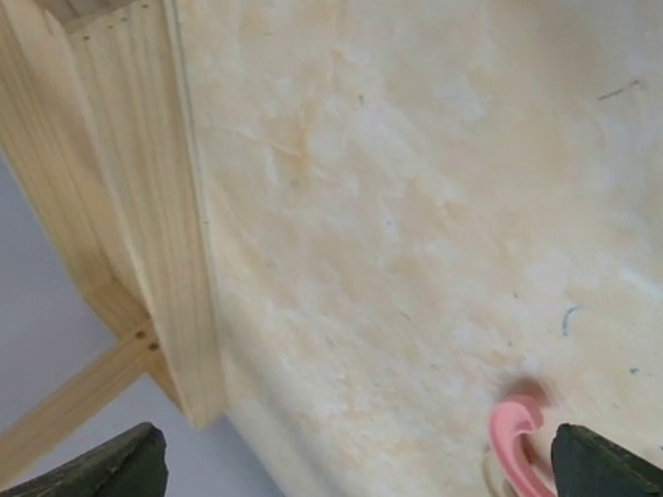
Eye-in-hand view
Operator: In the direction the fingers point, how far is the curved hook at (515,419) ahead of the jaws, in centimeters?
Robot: 7.7 cm
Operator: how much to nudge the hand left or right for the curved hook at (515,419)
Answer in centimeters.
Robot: 6.2 cm right
